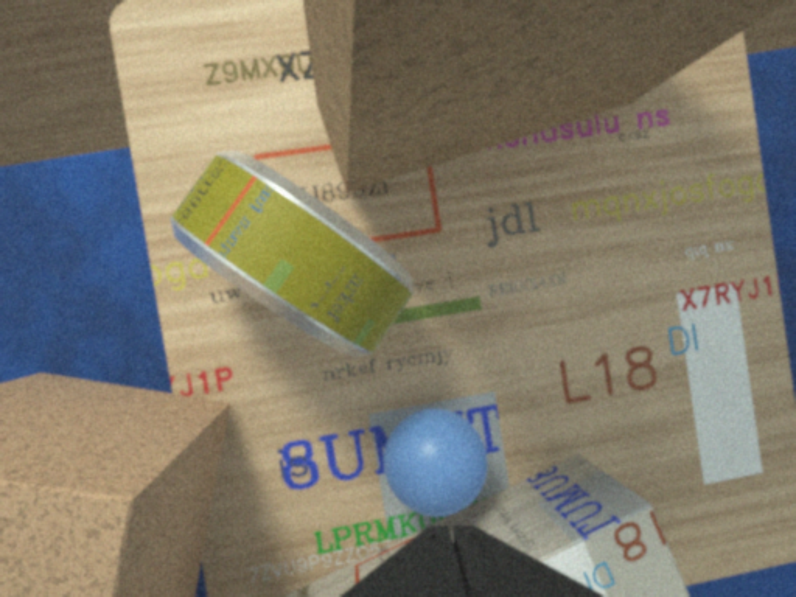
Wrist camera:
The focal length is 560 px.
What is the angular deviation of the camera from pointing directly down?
6 deg
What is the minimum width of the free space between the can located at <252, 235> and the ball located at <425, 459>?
0.036 m
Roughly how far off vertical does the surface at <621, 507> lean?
0 deg
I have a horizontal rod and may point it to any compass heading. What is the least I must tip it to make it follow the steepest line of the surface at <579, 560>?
0 deg
